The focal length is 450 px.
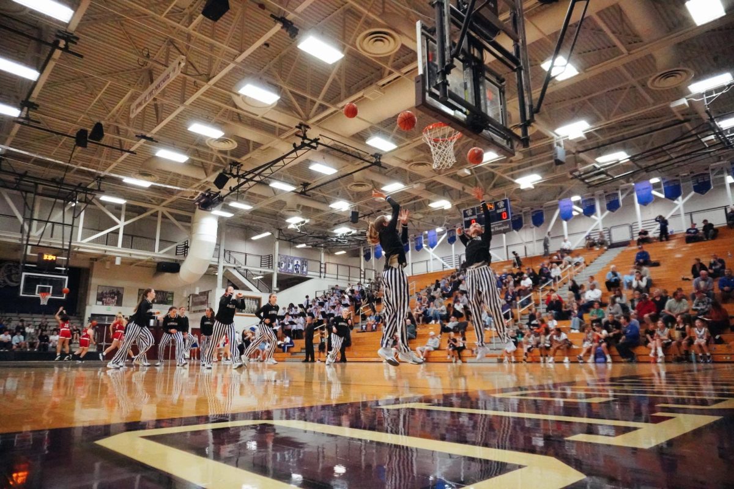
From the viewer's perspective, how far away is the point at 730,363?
358 inches

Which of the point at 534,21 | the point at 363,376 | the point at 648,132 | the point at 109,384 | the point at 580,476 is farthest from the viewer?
the point at 648,132

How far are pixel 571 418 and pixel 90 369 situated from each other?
33.5ft

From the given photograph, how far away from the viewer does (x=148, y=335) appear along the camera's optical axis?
426 inches

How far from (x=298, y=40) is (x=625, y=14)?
7.42 metres

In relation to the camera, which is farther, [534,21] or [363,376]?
[534,21]

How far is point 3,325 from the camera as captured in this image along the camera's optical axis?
765 inches

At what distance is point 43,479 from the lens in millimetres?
1174

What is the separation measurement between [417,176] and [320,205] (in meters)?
5.12

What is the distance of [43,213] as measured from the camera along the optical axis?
2027 centimetres

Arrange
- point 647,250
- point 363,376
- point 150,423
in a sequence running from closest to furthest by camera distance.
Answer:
point 150,423 < point 363,376 < point 647,250

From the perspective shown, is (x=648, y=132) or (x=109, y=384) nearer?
(x=109, y=384)

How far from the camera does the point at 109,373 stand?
7.79 m

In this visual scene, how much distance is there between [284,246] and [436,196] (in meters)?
12.1

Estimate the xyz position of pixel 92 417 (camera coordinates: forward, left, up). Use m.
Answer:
(2.33, 1.43, -0.90)

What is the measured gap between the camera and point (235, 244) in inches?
1049

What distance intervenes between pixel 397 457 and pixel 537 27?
33.5 ft

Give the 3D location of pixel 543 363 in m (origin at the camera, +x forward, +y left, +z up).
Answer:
(10.80, -4.25, -2.88)

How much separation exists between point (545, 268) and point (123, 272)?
67.7 feet

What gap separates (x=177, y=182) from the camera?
19781mm

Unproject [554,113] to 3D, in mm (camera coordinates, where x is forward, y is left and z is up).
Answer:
(15062, -6298, 4408)

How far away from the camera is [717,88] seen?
1394 cm

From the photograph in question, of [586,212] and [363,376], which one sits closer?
[363,376]
